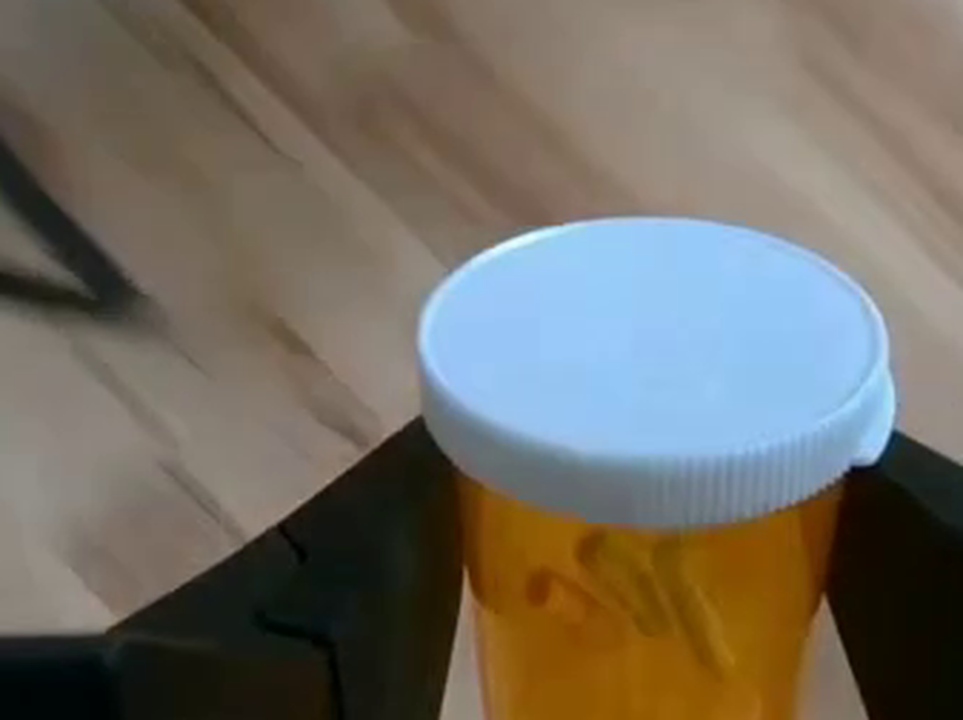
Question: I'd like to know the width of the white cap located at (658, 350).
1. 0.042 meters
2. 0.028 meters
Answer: 1

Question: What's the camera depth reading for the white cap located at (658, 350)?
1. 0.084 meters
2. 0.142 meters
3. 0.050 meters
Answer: 1

